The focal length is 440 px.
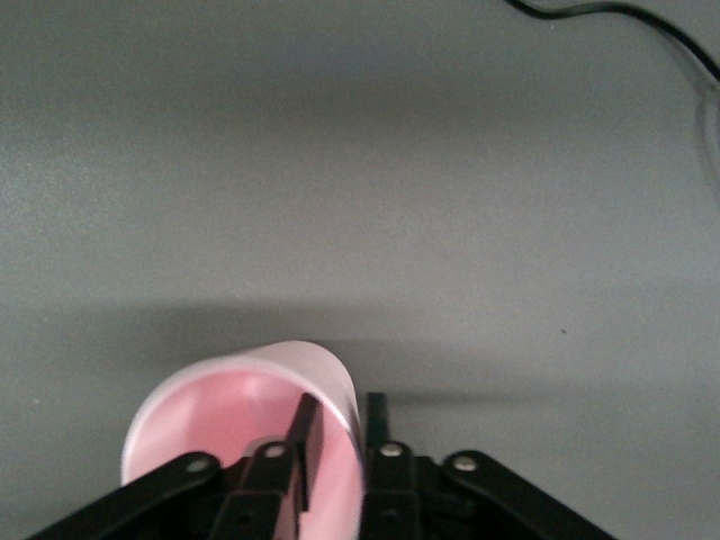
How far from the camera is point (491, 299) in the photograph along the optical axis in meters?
0.22

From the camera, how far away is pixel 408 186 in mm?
215

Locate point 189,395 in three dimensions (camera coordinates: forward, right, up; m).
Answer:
(0.167, -0.067, -0.048)

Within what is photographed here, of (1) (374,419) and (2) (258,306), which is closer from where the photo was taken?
(1) (374,419)

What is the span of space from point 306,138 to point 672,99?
0.610 ft

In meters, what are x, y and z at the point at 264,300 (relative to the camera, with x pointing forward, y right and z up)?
(0.214, -0.048, -0.014)

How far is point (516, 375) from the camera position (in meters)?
0.22

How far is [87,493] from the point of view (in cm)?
21.6

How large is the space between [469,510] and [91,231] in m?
0.20

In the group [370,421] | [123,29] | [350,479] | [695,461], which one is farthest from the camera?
[695,461]

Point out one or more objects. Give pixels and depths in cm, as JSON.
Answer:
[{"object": "pink cup", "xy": [215, 411], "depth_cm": 18.3}]

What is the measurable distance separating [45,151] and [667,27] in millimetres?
309

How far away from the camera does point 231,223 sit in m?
0.21

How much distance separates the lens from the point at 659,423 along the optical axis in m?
0.23

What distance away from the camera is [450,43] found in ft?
0.69

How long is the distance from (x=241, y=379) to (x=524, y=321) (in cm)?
14.4

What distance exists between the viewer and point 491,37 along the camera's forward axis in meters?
0.21

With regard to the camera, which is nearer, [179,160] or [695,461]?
[179,160]
